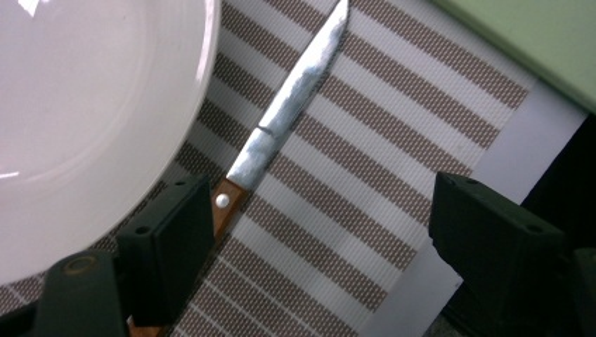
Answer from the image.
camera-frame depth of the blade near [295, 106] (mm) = 151
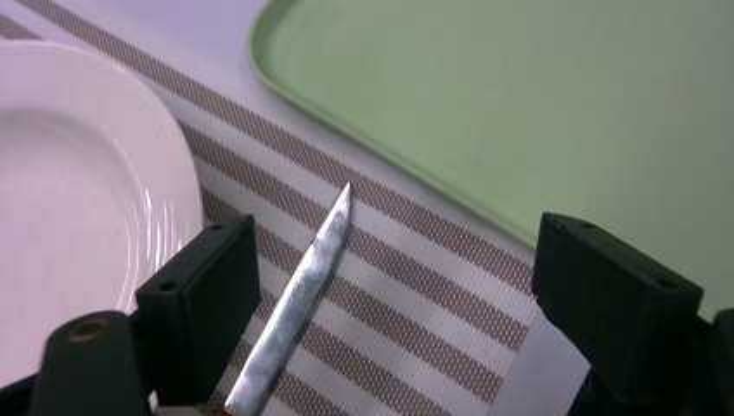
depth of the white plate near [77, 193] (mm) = 193
